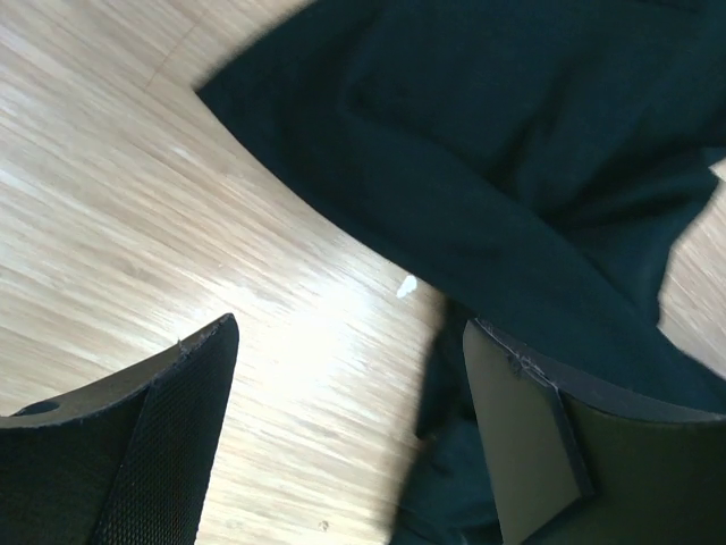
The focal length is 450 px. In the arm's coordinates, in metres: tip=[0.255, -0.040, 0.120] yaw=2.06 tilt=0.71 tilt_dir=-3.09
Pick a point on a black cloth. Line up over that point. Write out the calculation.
Black cloth: at (520, 150)
Where the gripper would land: (288, 262)
Gap right in the image ≈ 0.147 m
Gap up in the image ≈ 0.062 m
Image right, in the arm's axes = (cos(yaw), sin(yaw)) = (cos(2.06), sin(2.06)) = (-0.470, 0.883)
Image up, in the arm's axes = (-sin(yaw), cos(yaw)) = (-0.883, -0.470)
Move = gap right · image right + gap up · image up = 0.147 · (-0.470, 0.883) + 0.062 · (-0.883, -0.470) = (-0.124, 0.101) m
Goal = tip + move = (0.255, -0.040) + (-0.124, 0.101) = (0.131, 0.061) m
Distance to move = √((-0.124)² + 0.101²) = 0.160 m
Lined up to begin with (within 0.02 m)? 0.160 ≥ 0.02, so no
